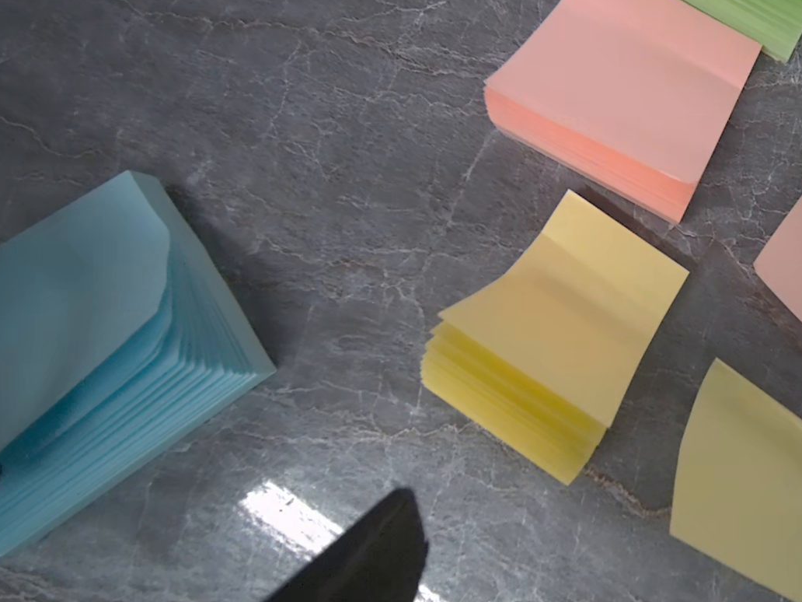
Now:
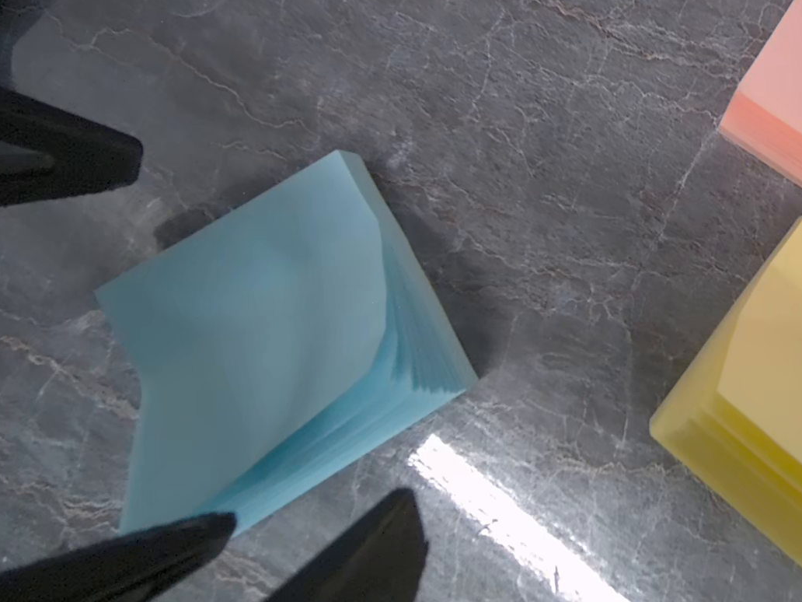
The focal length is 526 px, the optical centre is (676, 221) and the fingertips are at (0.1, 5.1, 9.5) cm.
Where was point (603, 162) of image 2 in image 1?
[394, 163]
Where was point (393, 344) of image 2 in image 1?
[164, 321]
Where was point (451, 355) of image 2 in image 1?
[241, 342]
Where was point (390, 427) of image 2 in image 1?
[181, 418]
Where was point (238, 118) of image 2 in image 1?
[34, 152]
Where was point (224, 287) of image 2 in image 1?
[2, 299]
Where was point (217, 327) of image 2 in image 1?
out of view
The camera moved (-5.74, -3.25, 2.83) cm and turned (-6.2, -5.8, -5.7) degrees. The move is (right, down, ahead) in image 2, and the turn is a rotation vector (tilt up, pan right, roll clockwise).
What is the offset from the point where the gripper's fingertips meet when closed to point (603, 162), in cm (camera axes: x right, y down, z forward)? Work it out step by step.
Match in image 1: (394, 163)
Lens distortion: small
With the camera's turn undone = (394, 163) rotated by (6.2, 5.8, 5.7) degrees = (464, 84)
Shift in x = 464 - 603 = -139 px
Pixels from centre = 464 - 676 = -212 px
Depth = (focal length · move right - pixels from centre · move ahead) / shift = (526 · (-5.74) - (-212) · 2.83) / (-139) = (-3019.24 - (-599.96)) / (-139) = -2419.28 / (-139) = 17.4 cm
Right of the camera ≈ -2.4 cm
Down from the camera ≈ -1.8 cm
Offset = (right, down, depth) - fingertips = (-2.4, -1.8, 17.4) - (0.1, 5.1, 9.5) = (-2.5, -6.9, 7.9) cm
Between the fingers? no
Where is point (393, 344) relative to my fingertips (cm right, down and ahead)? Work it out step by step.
Match in image 1: (164, 321)
Lens distortion: small
With the camera's turn undone = (164, 321) rotated by (6.2, 5.8, 5.7) degrees = (259, 213)
Shift in x = 259 - 393 = -134 px
Pixels from centre = 259 - 676 = -417 px
Depth = (focal length · move right - pixels from centre · move ahead) / shift = (526 · (-5.74) - (-417) · 2.83) / (-134) = (-3019.24 - (-1180.11)) / (-134) = -1839.13 / (-134) = 13.7 cm
Right of the camera ≈ -7.4 cm
Down from the camera ≈ 3.0 cm
Offset = (right, down, depth) - fingertips = (-7.4, 3.0, 13.7) - (0.1, 5.1, 9.5) = (-7.5, -2.1, 4.2) cm
Between the fingers? no
